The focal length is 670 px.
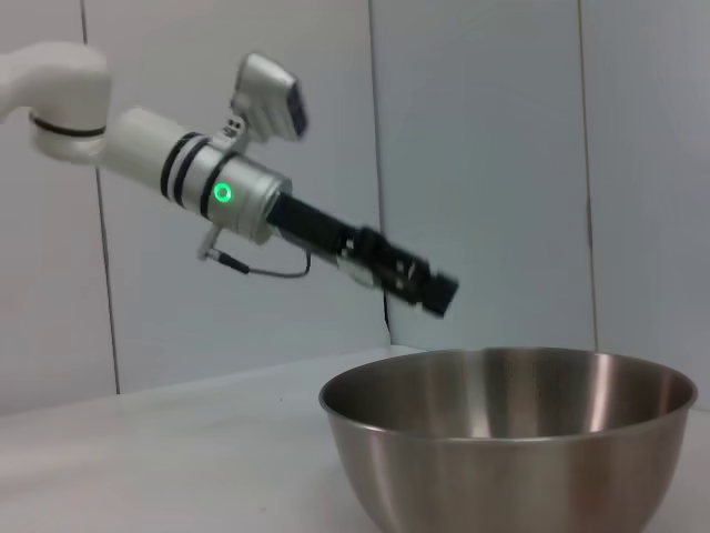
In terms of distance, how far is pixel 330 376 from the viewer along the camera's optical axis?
0.91 metres

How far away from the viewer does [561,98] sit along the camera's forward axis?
0.73 m

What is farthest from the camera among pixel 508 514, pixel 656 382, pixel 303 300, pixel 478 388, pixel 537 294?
pixel 303 300

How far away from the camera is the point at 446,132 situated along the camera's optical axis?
898 mm

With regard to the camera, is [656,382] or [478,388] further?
[478,388]

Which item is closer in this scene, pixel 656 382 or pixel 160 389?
pixel 656 382

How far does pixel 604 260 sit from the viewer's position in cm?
70.3

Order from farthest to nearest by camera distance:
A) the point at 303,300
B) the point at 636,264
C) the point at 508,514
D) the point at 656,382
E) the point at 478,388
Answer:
the point at 303,300 > the point at 636,264 > the point at 478,388 > the point at 656,382 > the point at 508,514

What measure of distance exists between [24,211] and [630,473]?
0.74m

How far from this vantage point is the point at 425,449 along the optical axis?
0.35m

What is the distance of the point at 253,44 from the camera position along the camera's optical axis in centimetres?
94.2

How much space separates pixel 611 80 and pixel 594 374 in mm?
336

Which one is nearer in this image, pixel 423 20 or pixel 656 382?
pixel 656 382

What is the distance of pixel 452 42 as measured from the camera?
86.9cm

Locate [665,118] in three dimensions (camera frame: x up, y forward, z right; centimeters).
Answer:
(13.8, 62.6, 27.9)

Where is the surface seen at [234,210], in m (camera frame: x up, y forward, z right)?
(0.048, 0.557, -0.106)

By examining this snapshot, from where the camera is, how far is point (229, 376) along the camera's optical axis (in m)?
0.95

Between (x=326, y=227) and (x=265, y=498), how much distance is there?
0.22 m

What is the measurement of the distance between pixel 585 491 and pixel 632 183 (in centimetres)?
40.5

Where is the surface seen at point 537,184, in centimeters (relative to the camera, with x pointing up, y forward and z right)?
(9.5, 76.9, 20.0)

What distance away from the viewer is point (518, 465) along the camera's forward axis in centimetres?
33.9

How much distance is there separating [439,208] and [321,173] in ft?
0.63

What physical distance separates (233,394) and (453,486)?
55.3 cm
